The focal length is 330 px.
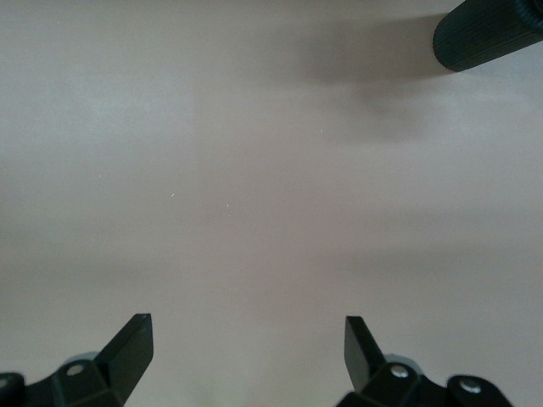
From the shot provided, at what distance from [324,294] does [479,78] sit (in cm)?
46.4

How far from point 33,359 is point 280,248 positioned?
1.743 feet

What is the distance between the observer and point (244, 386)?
650 mm

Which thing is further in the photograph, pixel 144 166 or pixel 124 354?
pixel 144 166

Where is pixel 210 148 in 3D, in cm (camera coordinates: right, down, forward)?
(-10.8, -9.7, 56.7)

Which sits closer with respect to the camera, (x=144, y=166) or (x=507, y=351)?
(x=144, y=166)

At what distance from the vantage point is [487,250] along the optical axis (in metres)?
0.60

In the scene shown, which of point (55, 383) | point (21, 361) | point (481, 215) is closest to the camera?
point (55, 383)

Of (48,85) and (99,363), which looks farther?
(48,85)

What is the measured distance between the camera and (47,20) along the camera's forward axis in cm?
52.7

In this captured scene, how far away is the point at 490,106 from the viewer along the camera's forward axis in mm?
559

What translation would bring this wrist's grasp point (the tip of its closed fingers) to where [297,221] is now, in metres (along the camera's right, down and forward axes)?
(0.053, -0.029, 0.427)

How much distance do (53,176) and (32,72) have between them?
0.17 m

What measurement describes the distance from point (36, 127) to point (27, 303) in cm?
33.0

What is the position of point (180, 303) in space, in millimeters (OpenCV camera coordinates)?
(-176, 187, 617)

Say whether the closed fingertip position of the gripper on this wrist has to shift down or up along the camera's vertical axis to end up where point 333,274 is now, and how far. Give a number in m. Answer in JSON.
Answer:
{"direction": "down", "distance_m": 0.069}

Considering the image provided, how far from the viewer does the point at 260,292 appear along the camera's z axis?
614mm

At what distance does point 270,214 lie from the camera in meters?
0.59

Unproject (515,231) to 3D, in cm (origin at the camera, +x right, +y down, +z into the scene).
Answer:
(44.5, 4.8, 59.8)

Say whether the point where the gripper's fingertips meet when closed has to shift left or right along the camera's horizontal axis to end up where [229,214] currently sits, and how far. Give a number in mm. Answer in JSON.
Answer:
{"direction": "left", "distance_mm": 68}

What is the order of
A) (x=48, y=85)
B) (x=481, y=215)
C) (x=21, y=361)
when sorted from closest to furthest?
(x=48, y=85), (x=481, y=215), (x=21, y=361)

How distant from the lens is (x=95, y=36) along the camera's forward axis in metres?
0.53

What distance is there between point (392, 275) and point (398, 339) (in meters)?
0.13

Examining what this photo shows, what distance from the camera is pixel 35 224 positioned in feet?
1.93

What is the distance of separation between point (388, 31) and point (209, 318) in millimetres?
596

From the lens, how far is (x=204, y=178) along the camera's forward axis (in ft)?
1.89

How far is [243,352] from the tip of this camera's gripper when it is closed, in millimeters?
527
